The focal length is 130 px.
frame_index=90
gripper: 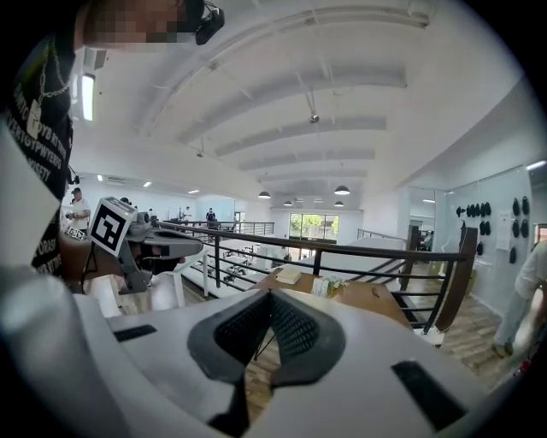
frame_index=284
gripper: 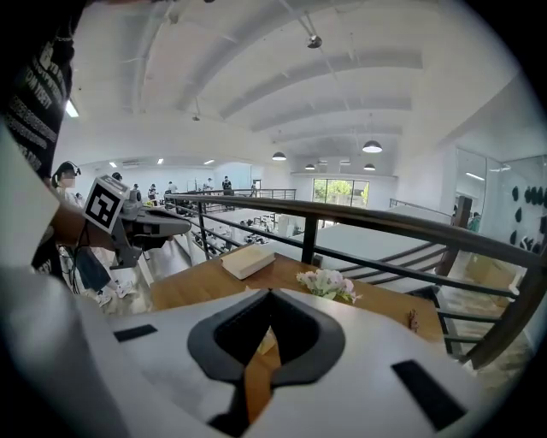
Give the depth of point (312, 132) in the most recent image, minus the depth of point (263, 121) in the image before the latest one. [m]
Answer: 1.60 m
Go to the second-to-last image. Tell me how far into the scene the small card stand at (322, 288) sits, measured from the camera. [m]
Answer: 0.71 m
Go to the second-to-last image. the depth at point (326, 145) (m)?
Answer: 3.65 m
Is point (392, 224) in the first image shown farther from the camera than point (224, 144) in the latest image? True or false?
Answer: false
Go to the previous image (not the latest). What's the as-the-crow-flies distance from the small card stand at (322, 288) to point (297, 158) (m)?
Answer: 4.93 m
